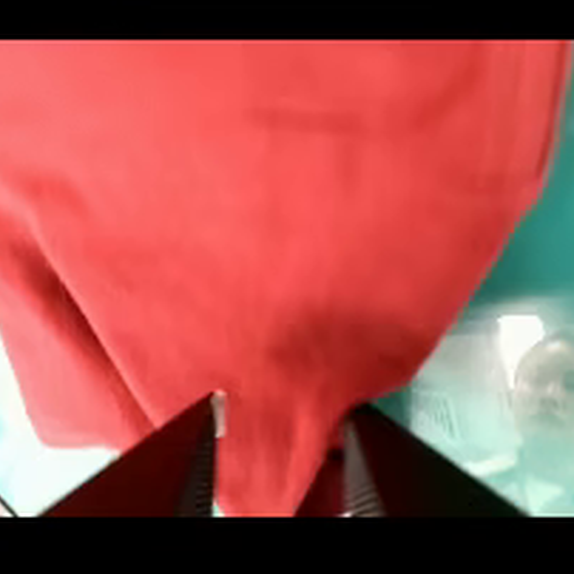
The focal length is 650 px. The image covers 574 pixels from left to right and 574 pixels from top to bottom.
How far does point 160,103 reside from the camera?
14.2 centimetres

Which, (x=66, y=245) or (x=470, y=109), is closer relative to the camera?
(x=470, y=109)

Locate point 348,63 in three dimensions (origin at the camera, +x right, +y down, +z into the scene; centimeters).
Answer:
(1.1, -4.0, 11.9)

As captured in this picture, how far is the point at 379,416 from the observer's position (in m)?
0.15

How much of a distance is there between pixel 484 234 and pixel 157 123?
0.243 ft

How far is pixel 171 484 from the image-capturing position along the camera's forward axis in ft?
0.37

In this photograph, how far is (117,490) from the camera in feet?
0.36

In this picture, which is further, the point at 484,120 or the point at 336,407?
the point at 336,407

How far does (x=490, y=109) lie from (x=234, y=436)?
4.40 inches

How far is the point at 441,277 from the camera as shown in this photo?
13.9 cm

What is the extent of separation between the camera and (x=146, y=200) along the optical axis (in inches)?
6.38

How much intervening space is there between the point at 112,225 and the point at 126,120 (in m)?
0.03

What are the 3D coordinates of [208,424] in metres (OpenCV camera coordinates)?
(-0.017, 0.030, 0.142)

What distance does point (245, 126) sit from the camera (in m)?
0.14

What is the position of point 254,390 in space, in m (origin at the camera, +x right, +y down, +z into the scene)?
(-0.009, 0.028, 0.175)

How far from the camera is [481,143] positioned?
0.394ft

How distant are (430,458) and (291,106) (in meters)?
0.07

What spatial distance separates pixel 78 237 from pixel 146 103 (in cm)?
5.3

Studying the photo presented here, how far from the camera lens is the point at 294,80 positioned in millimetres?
125

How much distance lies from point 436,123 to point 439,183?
1.2cm

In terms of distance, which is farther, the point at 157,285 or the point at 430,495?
the point at 157,285
